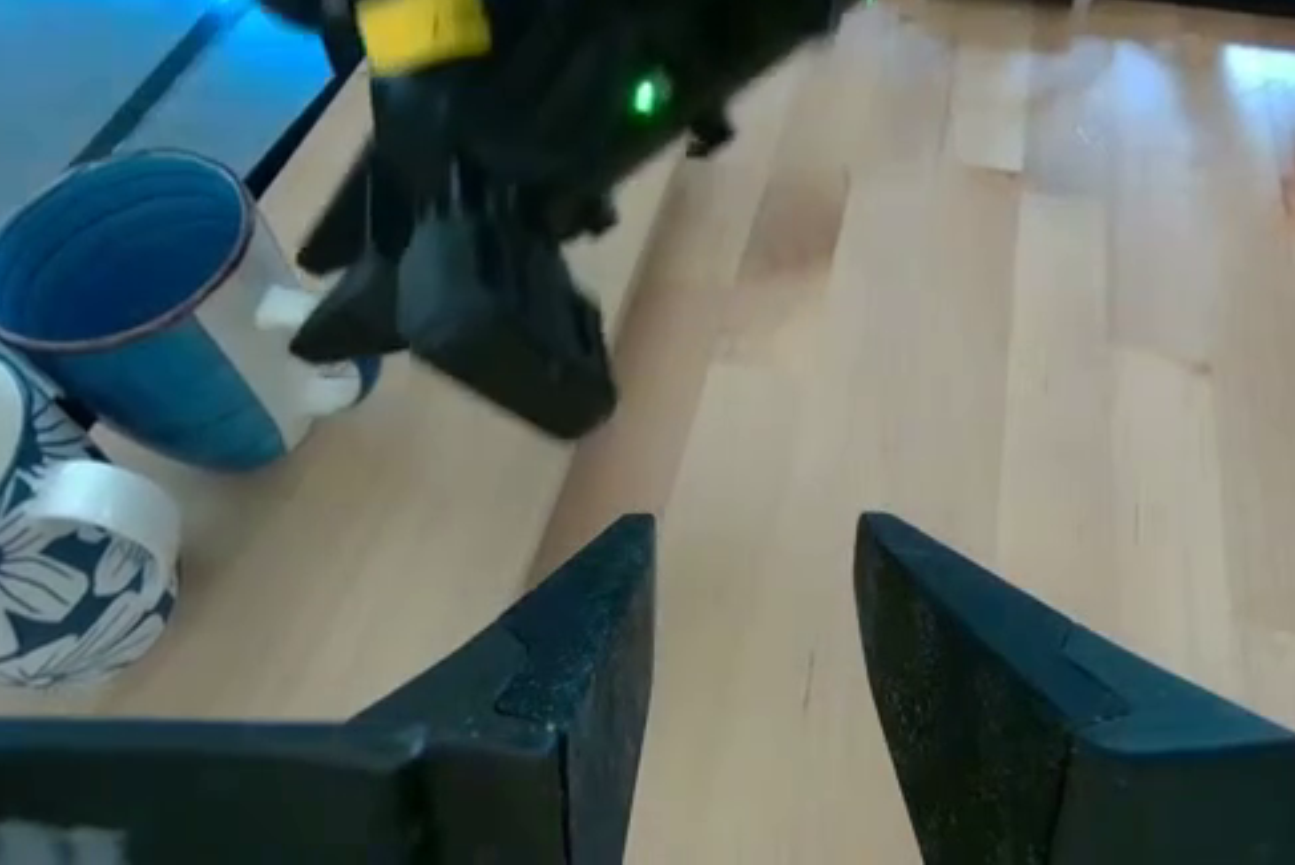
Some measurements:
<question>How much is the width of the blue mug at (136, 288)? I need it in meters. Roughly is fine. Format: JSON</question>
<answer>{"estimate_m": 0.08}</answer>
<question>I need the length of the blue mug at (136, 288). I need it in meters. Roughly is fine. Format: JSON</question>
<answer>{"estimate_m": 0.12}</answer>
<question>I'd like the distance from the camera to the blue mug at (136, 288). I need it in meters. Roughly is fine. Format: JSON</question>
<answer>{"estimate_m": 0.31}</answer>
